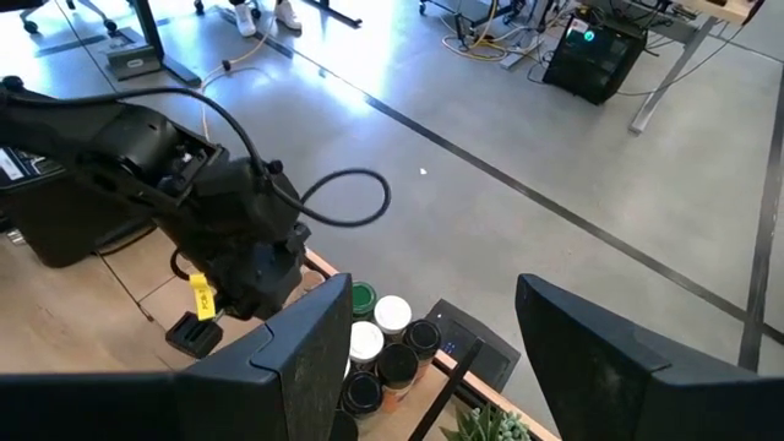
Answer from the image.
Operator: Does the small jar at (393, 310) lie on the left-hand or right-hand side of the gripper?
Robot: Left
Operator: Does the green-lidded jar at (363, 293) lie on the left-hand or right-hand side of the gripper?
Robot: Left
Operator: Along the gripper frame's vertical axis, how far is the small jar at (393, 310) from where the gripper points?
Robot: Down by 8.3 inches
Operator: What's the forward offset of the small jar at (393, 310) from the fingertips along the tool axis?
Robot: About 12.3 inches
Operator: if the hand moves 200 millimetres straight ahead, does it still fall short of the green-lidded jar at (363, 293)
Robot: Yes
